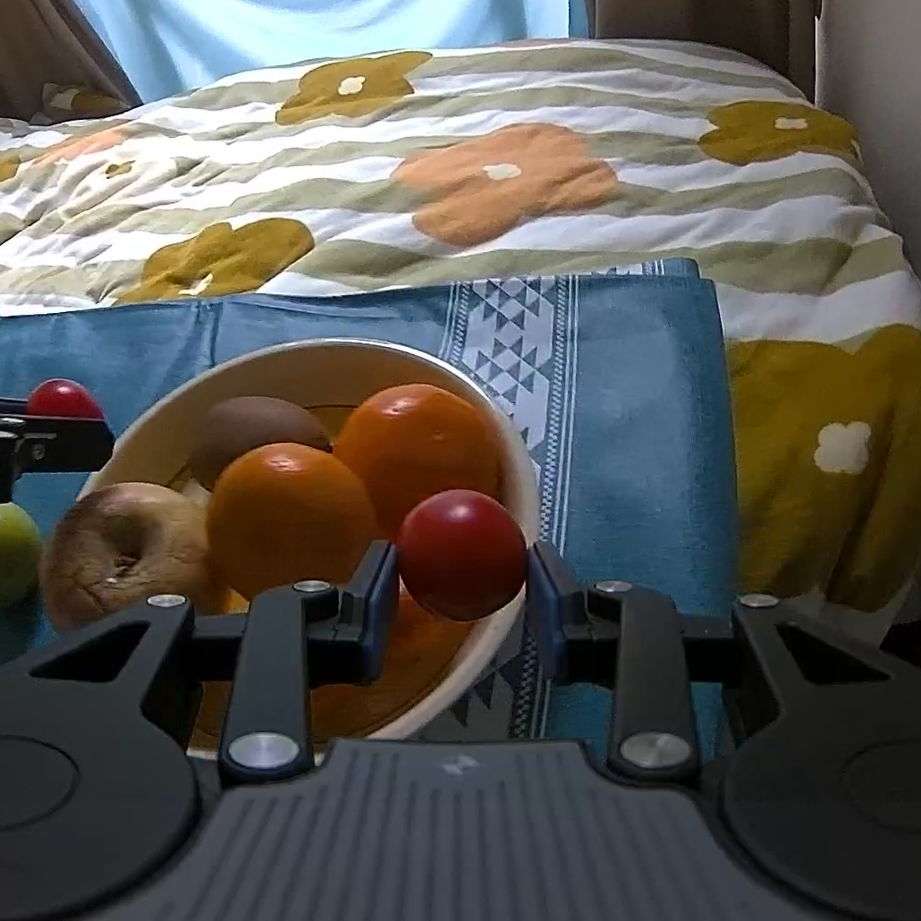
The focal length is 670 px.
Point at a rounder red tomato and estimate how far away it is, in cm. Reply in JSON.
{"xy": [460, 545], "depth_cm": 13.0}
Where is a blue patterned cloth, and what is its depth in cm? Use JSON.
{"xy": [609, 372], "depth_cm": 31.2}
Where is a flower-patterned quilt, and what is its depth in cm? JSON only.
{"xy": [570, 154], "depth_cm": 84.4}
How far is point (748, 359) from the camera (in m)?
0.55
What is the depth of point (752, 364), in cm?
54.7
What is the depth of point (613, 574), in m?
0.24
